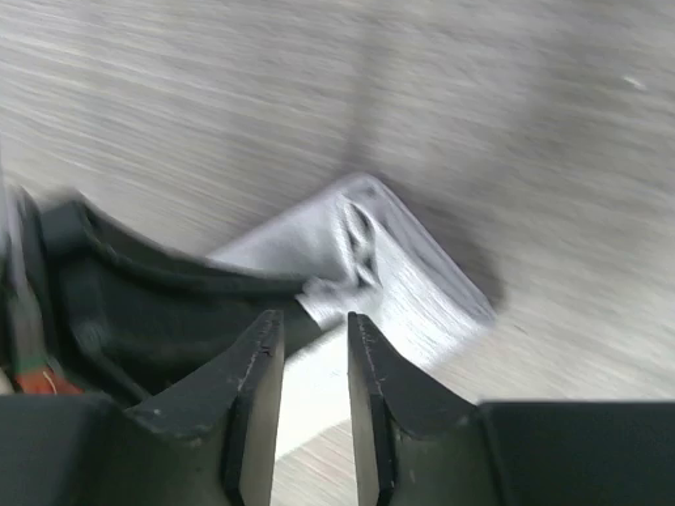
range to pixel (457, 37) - 7.3 inches
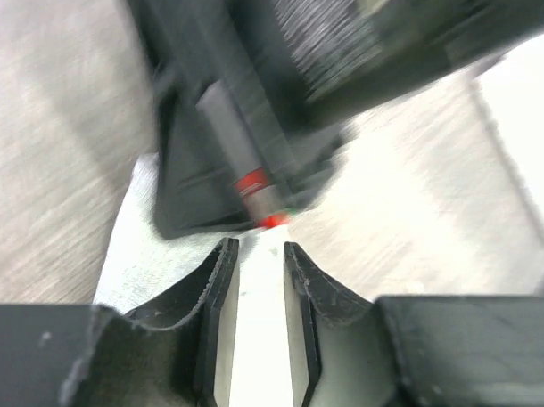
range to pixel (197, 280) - 3.8 inches
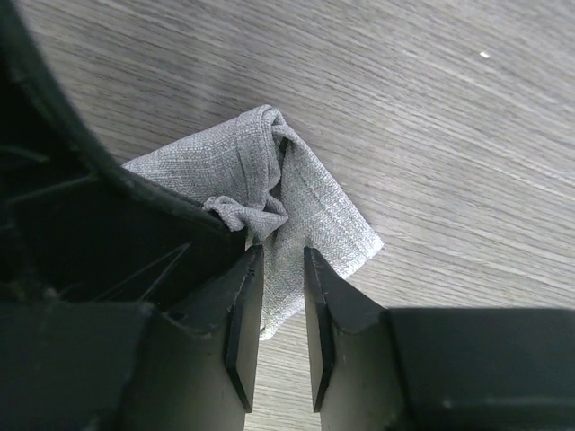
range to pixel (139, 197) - 3.0 inches
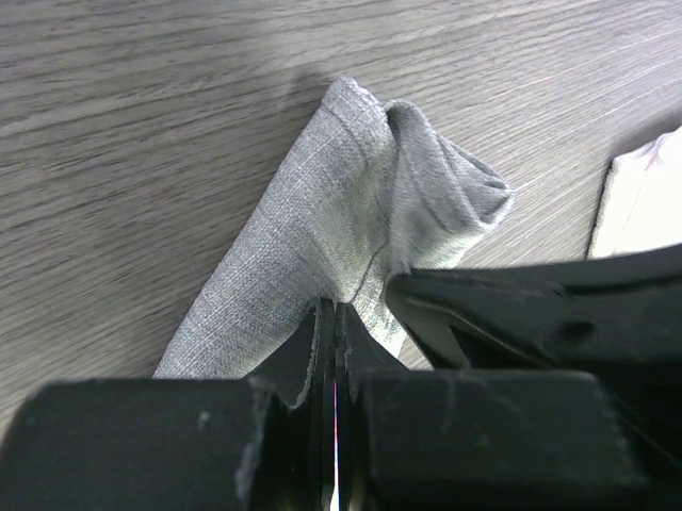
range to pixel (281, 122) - 5.0 inches
